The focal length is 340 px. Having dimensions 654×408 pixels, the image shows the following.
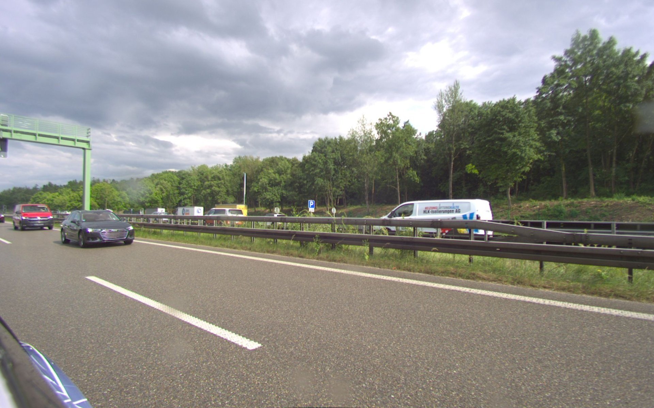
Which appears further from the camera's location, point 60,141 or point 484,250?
point 60,141

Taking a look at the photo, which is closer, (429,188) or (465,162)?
(465,162)

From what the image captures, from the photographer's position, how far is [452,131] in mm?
56125

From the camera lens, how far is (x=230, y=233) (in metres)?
13.0

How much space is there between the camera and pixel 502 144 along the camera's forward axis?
34.0 meters

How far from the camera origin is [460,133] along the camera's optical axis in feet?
181

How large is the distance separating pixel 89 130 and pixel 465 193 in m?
51.9

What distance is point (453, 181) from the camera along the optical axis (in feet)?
187

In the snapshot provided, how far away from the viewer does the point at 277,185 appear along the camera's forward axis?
74749mm

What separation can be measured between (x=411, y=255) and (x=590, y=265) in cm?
367

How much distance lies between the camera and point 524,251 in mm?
6523

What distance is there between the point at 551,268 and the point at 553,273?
1.11m

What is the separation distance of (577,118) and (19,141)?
182ft

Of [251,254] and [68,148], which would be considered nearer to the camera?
[251,254]

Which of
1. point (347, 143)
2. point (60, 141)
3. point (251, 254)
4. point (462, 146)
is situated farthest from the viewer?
point (347, 143)

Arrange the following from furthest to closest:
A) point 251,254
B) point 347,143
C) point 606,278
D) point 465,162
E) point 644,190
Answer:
point 347,143 > point 465,162 > point 644,190 > point 251,254 > point 606,278

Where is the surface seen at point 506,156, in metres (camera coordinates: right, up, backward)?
(19.45, 4.79, -35.78)

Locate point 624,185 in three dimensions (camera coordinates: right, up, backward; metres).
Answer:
(33.60, 1.93, -37.80)

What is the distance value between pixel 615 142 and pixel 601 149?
1300 mm

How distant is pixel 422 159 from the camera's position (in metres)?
70.4

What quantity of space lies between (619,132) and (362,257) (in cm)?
4101

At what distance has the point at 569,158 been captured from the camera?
134 ft

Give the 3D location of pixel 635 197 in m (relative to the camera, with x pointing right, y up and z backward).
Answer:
(27.22, 0.49, -29.54)
